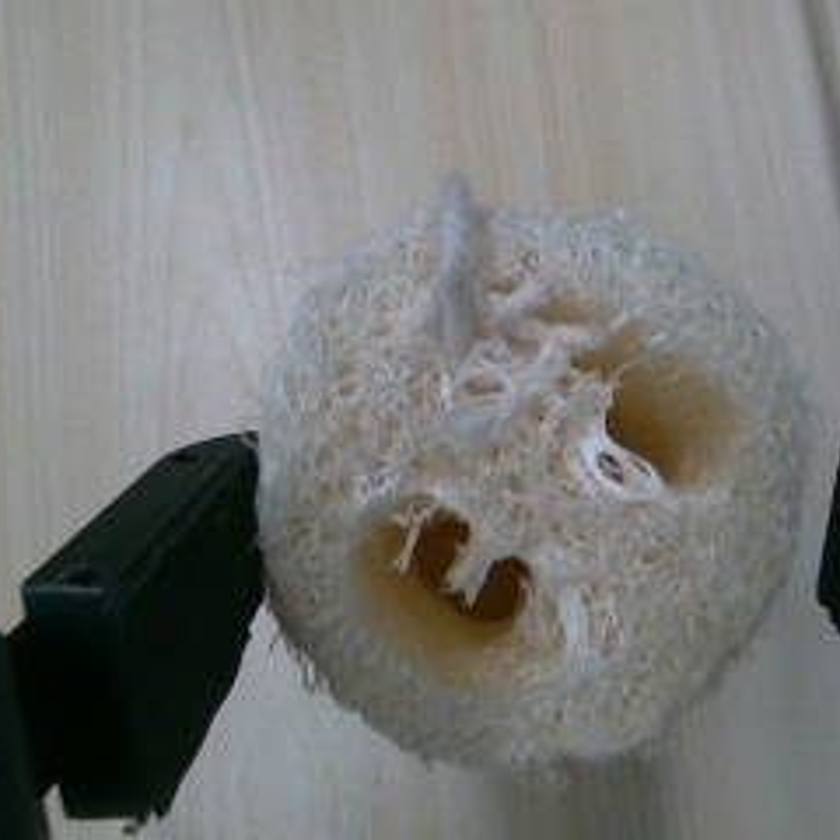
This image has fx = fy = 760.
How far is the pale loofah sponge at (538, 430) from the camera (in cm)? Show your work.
Real span ≈ 5.8 cm
Edge pixels: (461, 760), (587, 222)
Apparent span = sqrt((587 - 461)^2 + (760 - 222)^2) = 553 px
Depth = focal length * real span / apparent span = 760 * 5.8 / 553 = 8.0 cm
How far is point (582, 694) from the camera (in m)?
0.080
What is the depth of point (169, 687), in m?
0.070
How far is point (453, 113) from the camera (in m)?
0.168
